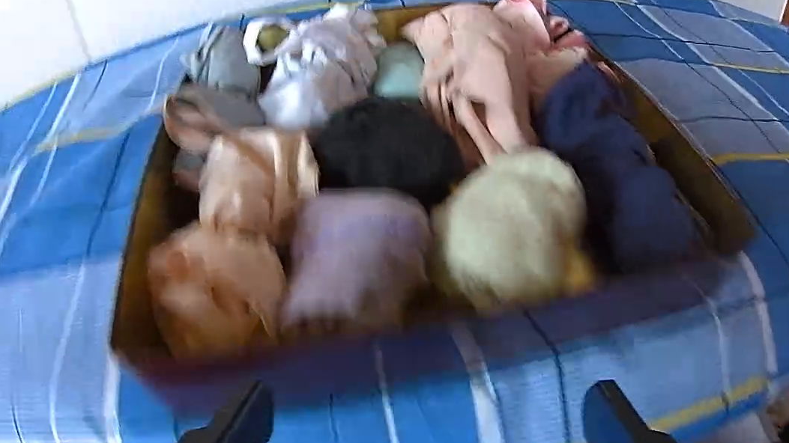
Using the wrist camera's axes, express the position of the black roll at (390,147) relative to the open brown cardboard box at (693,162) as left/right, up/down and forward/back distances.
Left by 15.9cm, up by 0.6cm, forward by 1.9cm
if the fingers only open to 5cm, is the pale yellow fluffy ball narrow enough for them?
No
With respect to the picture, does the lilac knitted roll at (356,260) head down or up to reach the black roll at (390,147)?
Up
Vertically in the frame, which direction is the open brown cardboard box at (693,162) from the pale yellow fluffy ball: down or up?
Up
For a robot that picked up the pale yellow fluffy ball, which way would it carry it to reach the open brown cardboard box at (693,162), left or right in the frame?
Right
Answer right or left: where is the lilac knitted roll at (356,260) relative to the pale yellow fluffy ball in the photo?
Left
